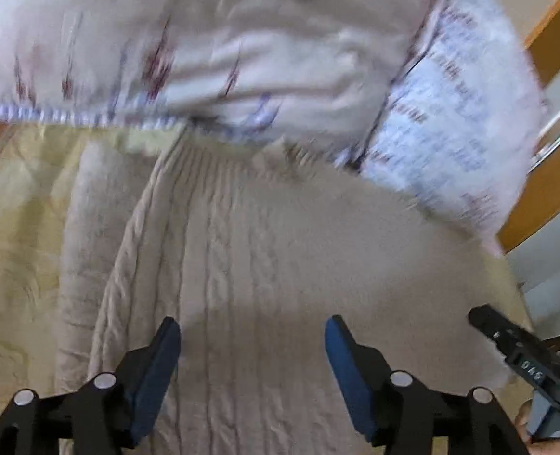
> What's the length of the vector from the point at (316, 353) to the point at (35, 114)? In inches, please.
11.0in
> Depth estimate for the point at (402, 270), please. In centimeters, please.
26.8cm
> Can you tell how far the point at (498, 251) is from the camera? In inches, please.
22.0in
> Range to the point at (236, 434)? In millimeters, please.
117mm
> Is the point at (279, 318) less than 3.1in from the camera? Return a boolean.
false
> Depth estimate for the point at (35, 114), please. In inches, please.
6.5in
